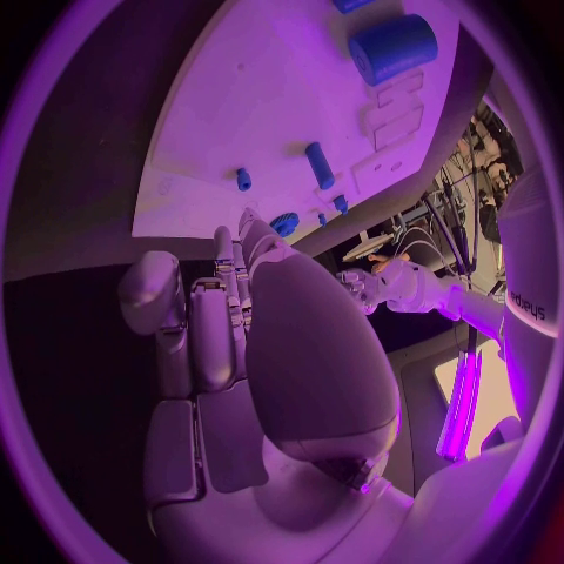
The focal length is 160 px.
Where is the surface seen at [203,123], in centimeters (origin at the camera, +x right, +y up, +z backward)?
(-5.2, 9.0, -8.5)

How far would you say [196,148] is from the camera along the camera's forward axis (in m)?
0.10

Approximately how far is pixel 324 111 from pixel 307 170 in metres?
0.08

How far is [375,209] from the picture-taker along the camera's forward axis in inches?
17.30

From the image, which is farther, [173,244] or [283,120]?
[173,244]

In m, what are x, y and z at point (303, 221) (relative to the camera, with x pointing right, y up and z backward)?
(0.057, 0.103, -0.329)

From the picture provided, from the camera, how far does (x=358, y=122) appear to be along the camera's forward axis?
12.3 cm

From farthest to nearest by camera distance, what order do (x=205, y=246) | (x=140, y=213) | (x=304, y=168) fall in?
1. (x=205, y=246)
2. (x=304, y=168)
3. (x=140, y=213)

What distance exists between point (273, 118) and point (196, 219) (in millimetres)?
137

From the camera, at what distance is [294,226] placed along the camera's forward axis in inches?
11.64

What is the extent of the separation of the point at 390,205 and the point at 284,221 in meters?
0.42

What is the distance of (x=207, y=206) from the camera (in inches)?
6.83

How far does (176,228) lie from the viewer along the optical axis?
0.18 meters

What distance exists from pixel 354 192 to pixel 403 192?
10.39 inches

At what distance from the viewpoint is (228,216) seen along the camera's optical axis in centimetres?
21.2

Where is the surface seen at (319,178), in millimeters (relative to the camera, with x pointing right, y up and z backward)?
(38, 75, -129)

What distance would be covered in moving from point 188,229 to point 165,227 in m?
0.04

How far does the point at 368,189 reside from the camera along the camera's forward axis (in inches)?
10.81

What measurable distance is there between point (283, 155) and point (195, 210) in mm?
114

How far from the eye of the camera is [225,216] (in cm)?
20.9

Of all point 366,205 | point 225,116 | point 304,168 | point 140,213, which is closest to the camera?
point 225,116

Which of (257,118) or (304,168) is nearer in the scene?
(257,118)
